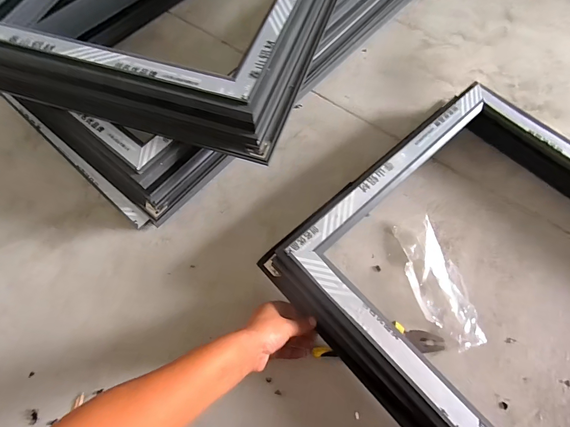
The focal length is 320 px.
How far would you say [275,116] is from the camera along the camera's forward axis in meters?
0.471

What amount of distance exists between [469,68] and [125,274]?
32.79 inches

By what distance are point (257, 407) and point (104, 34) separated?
0.848m

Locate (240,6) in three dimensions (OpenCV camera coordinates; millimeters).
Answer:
(-112, -522, 810)

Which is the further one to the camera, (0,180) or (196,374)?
(0,180)

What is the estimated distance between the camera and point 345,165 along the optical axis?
2.043 feet

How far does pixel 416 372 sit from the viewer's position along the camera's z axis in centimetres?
38.3

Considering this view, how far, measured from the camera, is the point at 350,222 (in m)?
0.478

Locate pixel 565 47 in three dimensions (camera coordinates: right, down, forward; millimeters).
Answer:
(654, -387, 749)

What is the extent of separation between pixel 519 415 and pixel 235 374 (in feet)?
1.334

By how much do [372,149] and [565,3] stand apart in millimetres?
676

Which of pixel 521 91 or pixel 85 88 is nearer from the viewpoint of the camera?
pixel 85 88

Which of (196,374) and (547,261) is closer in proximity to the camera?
(196,374)

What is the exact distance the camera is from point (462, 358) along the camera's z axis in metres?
0.483

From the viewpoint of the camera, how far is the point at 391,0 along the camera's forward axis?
0.716 meters

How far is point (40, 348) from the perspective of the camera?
1.634ft

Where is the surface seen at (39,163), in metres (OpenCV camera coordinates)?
(-0.487, -0.099, 0.639)

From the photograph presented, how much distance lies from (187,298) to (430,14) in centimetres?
87.4

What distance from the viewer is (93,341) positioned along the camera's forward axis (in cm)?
50.1

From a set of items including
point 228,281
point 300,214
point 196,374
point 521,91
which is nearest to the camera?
point 196,374

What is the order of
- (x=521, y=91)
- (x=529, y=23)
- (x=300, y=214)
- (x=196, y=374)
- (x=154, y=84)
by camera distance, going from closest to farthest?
(x=196, y=374), (x=154, y=84), (x=300, y=214), (x=521, y=91), (x=529, y=23)

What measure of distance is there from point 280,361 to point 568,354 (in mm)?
430

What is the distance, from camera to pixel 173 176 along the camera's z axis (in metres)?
0.498
